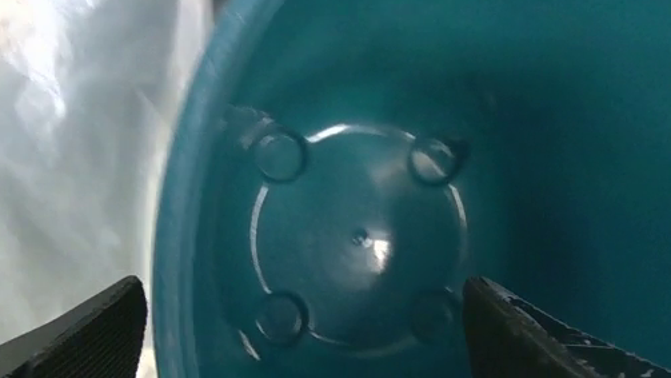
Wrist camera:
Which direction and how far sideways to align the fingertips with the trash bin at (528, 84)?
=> right: 6.7 cm
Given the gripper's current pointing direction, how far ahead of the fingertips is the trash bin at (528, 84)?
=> 6.0 cm
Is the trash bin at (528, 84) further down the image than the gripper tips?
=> no
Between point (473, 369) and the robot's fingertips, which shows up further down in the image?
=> point (473, 369)
